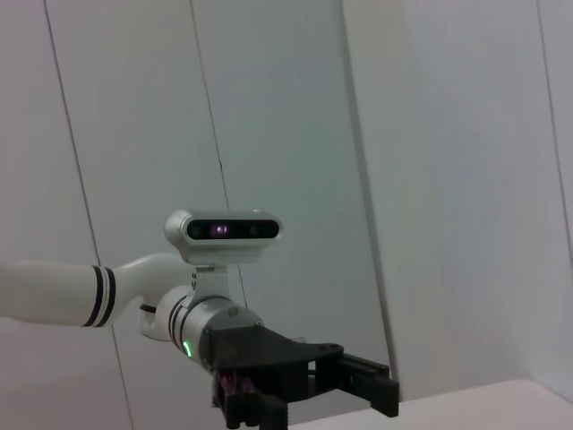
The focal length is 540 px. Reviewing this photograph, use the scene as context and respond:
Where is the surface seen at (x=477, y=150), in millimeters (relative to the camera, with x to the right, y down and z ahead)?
(262, -93, 771)

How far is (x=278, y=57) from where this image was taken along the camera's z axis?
4.261 ft

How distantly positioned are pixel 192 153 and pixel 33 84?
1.241 ft

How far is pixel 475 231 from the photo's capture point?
82.3 cm

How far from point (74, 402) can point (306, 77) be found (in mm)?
993

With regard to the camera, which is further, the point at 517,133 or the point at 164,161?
the point at 164,161

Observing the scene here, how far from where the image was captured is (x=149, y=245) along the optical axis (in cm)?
132.8

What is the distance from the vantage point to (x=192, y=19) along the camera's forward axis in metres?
1.26

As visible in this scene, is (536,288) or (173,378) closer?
(536,288)

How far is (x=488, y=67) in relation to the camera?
708 mm

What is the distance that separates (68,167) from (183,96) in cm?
31.6

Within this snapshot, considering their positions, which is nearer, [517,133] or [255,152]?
[517,133]

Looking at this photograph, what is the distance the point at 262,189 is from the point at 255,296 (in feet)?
0.89

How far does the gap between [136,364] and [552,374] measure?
1.01 meters

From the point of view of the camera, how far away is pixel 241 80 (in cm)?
129.6

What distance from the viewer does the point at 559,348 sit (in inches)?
26.93

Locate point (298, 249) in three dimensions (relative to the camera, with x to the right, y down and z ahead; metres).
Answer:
(0.015, 0.084, 1.374)

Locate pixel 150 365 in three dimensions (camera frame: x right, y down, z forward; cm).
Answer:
(-36.2, 38.0, 139.5)

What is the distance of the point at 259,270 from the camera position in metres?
1.37

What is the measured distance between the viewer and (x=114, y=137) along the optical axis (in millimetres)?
1273

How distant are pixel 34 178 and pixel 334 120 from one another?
71.9cm
